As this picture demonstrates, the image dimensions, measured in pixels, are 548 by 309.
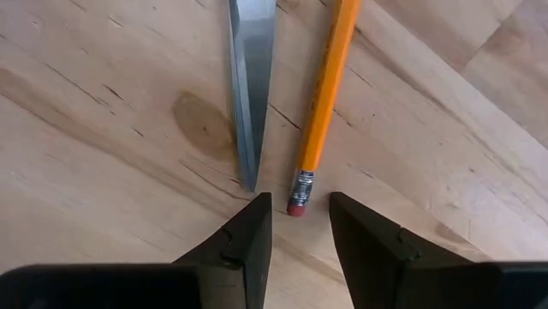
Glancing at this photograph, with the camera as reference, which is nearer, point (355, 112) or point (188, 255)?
point (188, 255)

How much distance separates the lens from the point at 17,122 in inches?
3.78

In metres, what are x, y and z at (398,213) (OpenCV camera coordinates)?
(0.045, 0.022, 0.106)

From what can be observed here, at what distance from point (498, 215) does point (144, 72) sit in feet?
0.451

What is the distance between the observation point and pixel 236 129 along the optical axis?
9.5 centimetres

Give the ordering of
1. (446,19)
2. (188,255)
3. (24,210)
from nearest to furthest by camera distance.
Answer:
1. (188,255)
2. (446,19)
3. (24,210)

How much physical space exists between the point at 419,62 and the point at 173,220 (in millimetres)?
104

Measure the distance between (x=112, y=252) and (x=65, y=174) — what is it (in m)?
0.037

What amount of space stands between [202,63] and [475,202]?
0.109m

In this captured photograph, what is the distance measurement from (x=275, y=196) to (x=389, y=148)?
0.145 feet

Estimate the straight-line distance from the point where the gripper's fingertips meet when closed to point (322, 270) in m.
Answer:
0.031

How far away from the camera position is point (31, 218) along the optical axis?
110 mm

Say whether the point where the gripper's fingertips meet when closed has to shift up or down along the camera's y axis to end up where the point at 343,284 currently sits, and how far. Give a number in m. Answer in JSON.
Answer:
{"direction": "down", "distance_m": 0.036}

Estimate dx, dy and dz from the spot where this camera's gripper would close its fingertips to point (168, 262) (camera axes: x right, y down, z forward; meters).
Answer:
(-0.057, 0.026, 0.008)

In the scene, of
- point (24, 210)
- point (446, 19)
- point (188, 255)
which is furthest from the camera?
point (24, 210)

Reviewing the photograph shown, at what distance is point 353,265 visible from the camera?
3.27 inches

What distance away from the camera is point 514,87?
8.8 centimetres

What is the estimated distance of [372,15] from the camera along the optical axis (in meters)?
0.082

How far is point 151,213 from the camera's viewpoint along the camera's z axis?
0.108 metres

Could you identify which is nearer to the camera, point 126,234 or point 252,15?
point 252,15

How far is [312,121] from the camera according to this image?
3.57 inches

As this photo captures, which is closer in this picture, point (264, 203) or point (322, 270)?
point (264, 203)

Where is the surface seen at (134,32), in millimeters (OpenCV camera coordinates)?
(-45, -38, 85)

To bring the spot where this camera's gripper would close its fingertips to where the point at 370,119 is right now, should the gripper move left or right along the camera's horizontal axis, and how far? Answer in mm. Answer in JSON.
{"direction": "right", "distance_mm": 20}

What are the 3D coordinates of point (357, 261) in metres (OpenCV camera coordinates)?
(0.022, 0.030, 0.079)

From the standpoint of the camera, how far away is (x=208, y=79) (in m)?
0.090

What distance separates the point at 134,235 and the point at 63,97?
5.7cm
